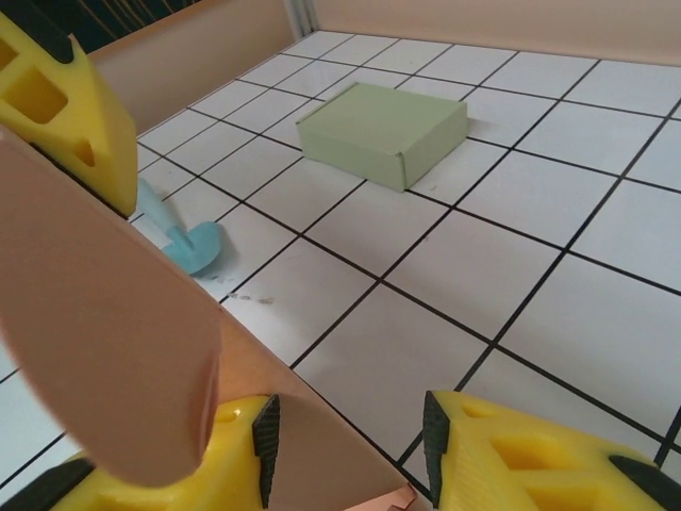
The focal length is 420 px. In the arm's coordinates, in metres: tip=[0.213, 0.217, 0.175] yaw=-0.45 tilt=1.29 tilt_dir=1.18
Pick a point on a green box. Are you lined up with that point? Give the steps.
Green box: at (386, 135)
Where the gripper would land, going straight down: below the picture
Gap right in the picture ≈ 0.019 m
Gap up in the picture ≈ 0.330 m
Picture right, in the arm's axes = (cos(yaw), sin(yaw)) = (cos(-0.45), sin(-0.45)) = (0.900, -0.435)
Picture up, in the arm's axes = (-sin(yaw), cos(yaw)) = (0.435, 0.900)
Move = gap right × picture right + gap up × picture up = 0.019 × (0.900, -0.435) + 0.330 × (0.435, 0.900) = (0.161, 0.289) m
New position = tip + move = (0.213, 0.217) + (0.161, 0.289) = (0.374, 0.506) m
Distance to move = √(0.161² + 0.289²) = 0.331 m
Lined up (within 0.02 m)? 0.331 ≥ 0.02, so no
